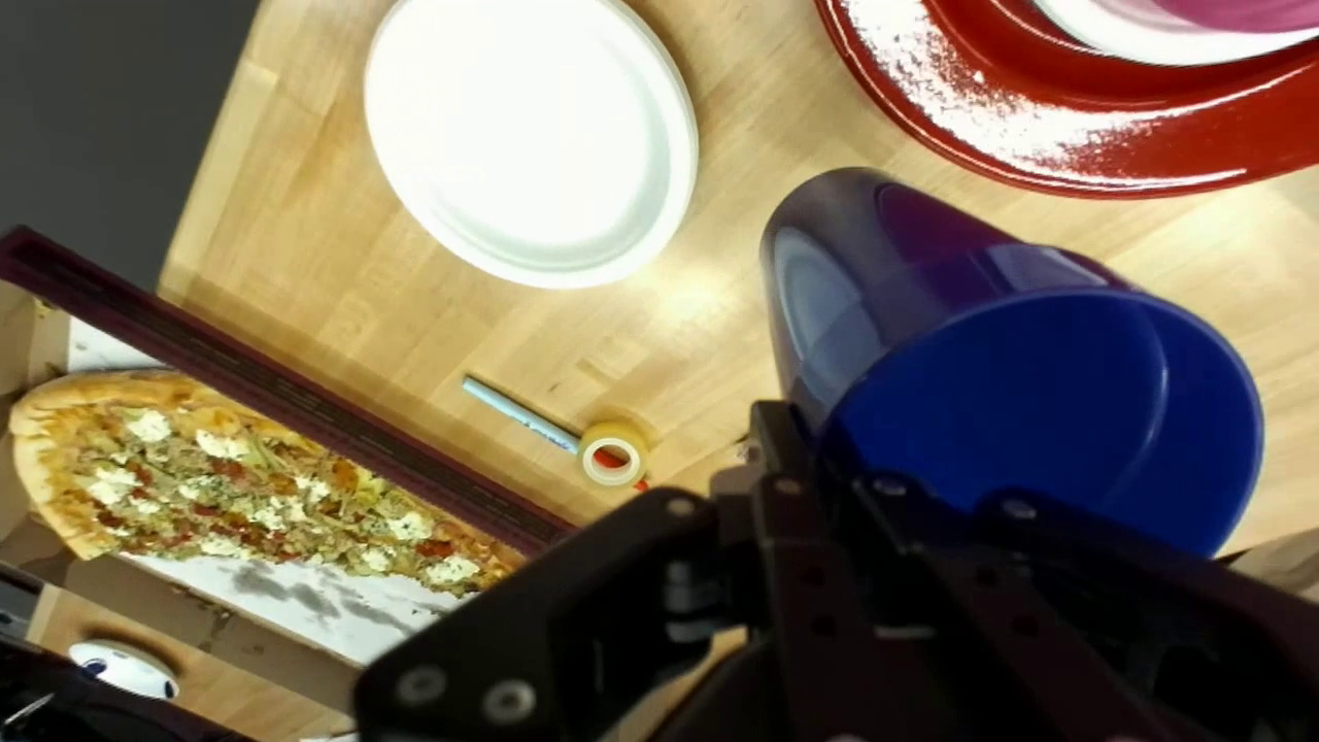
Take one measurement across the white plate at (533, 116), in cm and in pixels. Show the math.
True span ≈ 15.1 cm
Edge pixels: (373, 144), (696, 144)
Span in the image = 696 - 373 = 323 px
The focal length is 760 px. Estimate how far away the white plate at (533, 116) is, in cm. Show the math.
Depth = focal length * true span / span in the image = 760 * 15.1 / 323 = 35.5 cm
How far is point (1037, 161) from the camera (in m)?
0.30
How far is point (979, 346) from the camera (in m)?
0.20
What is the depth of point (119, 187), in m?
0.43
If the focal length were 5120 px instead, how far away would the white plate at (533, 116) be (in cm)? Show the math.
Depth = focal length * true span / span in the image = 5120 * 15.1 / 323 = 239.4 cm
